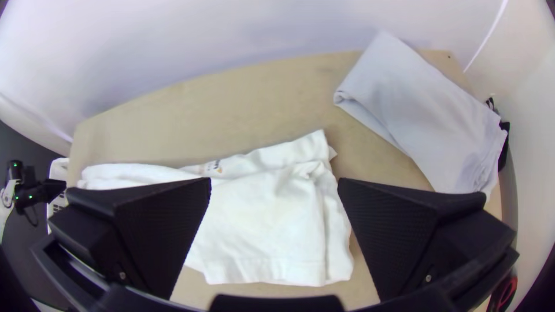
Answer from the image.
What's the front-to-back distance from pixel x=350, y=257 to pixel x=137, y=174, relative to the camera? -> about 12.4cm
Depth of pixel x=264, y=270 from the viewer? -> about 21.3cm
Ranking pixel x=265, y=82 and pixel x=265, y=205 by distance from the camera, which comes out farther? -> pixel x=265, y=82
